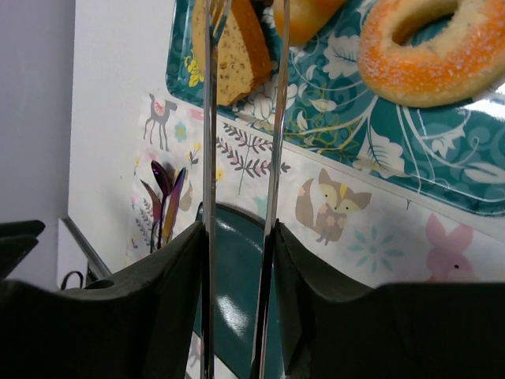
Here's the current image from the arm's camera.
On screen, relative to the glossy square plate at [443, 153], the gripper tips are lower.
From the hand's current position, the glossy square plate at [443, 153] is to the right.
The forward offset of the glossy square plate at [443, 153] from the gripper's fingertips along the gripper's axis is 0.070 metres.
